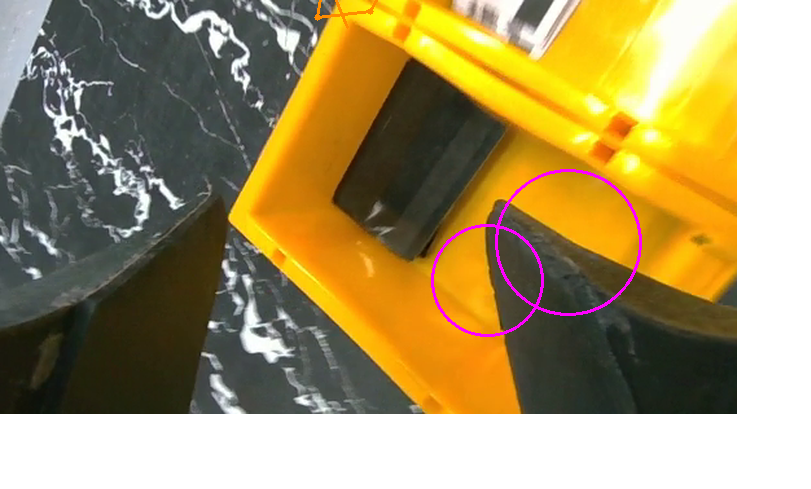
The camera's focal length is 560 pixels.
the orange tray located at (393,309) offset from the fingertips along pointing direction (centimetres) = 1.9
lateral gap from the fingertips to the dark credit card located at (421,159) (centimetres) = 3.3 to the right
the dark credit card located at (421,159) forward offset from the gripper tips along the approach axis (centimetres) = 9.3
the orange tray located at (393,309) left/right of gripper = right
